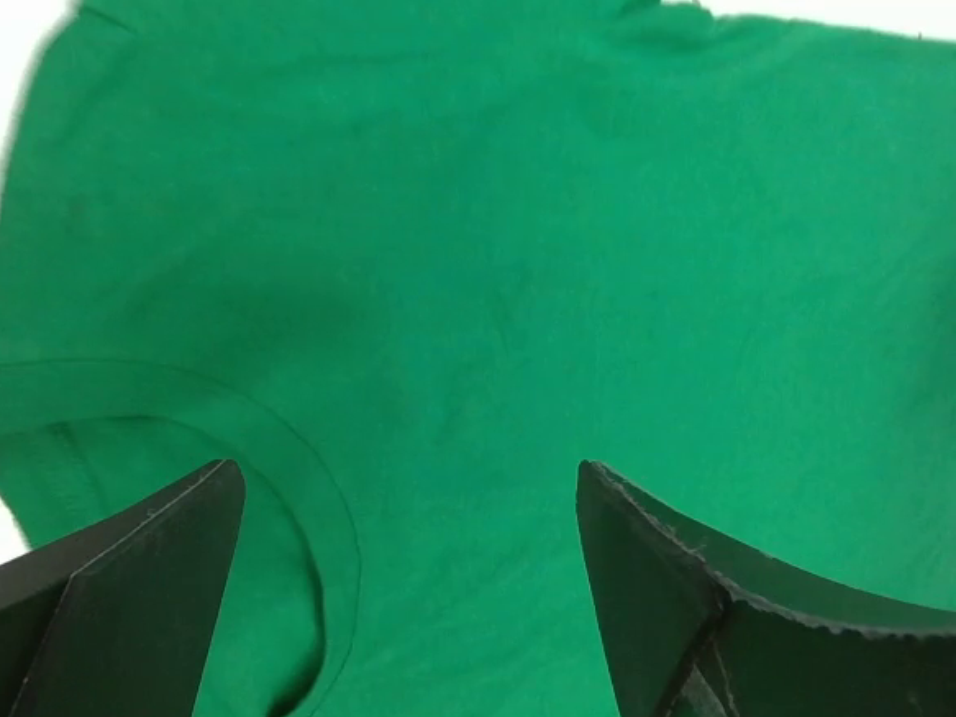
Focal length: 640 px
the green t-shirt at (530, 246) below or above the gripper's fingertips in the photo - Above
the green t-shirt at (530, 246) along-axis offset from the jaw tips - 0.122 m
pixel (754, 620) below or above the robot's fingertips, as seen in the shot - Below
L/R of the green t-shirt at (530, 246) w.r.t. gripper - Right
